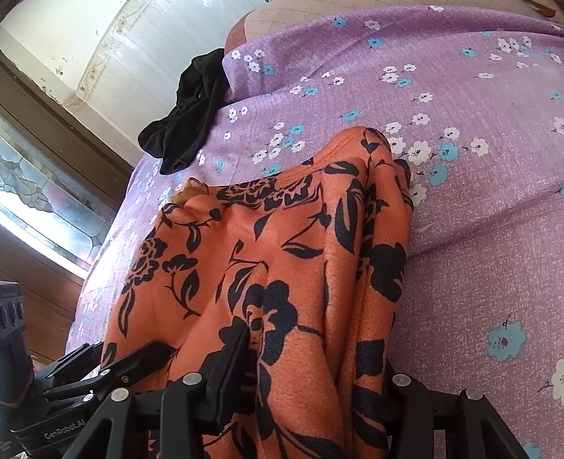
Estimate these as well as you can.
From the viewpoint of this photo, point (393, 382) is 67 mm away.
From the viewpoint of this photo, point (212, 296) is 157 mm away.
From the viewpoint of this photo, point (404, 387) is 64 mm away.
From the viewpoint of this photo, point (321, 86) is 341 mm away.
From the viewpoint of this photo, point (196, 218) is 215 mm away.
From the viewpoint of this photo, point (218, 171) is 373 mm away.
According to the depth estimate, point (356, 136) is 161 mm from the camera.
